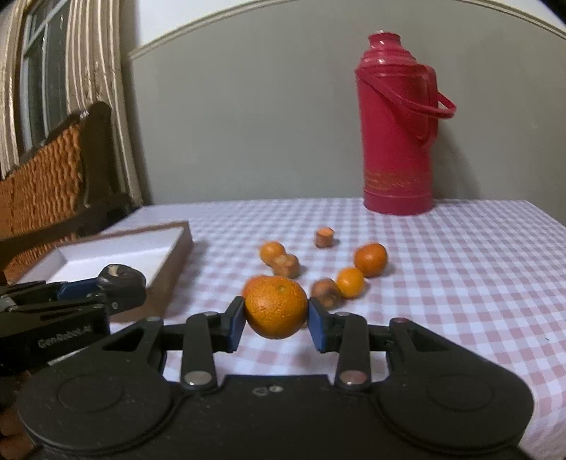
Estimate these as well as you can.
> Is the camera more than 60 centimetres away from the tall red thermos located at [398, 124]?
No
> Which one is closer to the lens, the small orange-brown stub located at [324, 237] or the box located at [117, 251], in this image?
The small orange-brown stub
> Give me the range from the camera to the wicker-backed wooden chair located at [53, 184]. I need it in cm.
Roughly 69.5 centimetres
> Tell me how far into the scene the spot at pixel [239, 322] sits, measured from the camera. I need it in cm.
Roughly 11.5 centimetres
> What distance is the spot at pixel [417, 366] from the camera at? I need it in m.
Roughly 0.057 metres
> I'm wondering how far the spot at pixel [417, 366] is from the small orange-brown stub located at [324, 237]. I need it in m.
Roughly 0.319 metres
